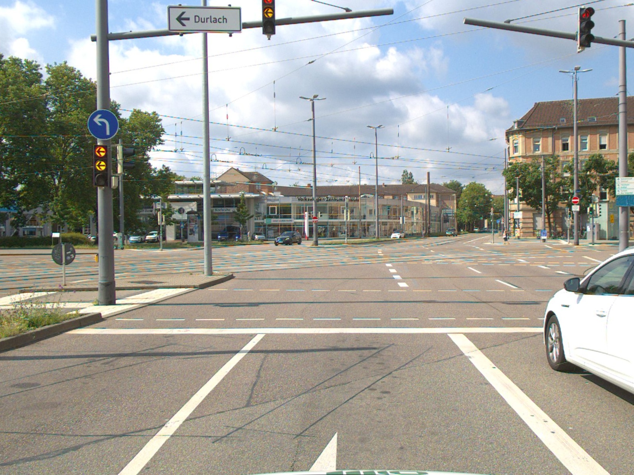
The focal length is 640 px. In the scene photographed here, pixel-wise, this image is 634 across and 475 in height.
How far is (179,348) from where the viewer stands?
851 centimetres

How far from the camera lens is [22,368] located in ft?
23.9

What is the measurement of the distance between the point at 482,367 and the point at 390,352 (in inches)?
53.8

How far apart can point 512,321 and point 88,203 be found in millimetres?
68291

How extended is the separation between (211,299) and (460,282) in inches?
341

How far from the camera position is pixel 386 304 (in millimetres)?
13996

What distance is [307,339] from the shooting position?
9.31 meters

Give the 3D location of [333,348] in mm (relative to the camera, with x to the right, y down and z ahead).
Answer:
(220, 1416, 8572)

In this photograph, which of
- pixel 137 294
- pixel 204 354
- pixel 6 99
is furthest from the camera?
pixel 6 99

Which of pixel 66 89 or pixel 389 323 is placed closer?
pixel 389 323

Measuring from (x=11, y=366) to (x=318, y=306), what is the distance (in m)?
7.03

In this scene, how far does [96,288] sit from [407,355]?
11368mm

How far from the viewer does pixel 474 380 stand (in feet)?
22.3

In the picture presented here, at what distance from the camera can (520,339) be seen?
9.41 metres

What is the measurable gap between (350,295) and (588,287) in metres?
9.72

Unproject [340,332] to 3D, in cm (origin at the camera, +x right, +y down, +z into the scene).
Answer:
(37, 141, 994)

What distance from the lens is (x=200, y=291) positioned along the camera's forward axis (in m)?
16.9

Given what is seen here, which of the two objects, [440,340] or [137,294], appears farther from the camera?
[137,294]

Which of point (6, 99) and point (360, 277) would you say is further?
point (6, 99)

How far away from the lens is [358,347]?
8.78m

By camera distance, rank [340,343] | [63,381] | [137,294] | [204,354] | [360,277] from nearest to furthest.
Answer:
[63,381] < [204,354] < [340,343] < [137,294] < [360,277]

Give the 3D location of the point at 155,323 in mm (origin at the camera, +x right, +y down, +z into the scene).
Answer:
(-2714, 1377, 10933)

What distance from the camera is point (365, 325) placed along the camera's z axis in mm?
10771
